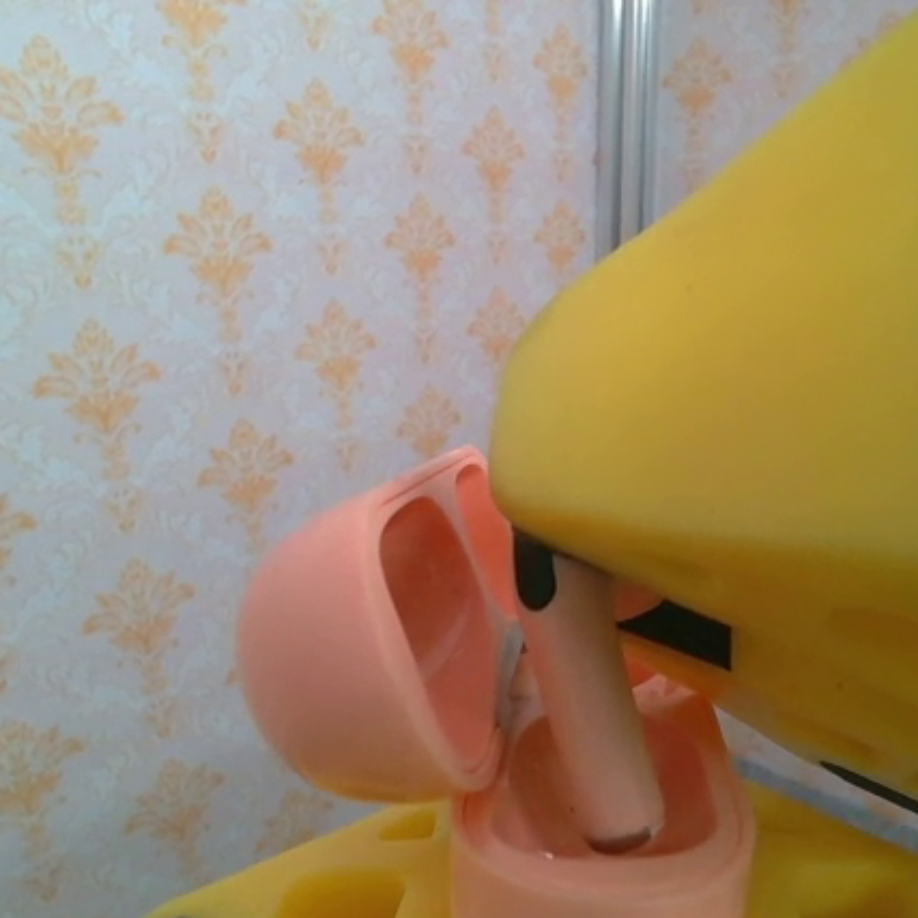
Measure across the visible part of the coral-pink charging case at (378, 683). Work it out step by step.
Real span ~ 2.2 cm
Opposite edges: (369, 493), (384, 798)
Apparent span = sqrt((384 - 369)**2 + (798 - 493)**2) = 305 px
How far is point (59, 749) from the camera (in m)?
0.43
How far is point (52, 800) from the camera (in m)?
0.44
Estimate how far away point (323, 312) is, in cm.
50.6
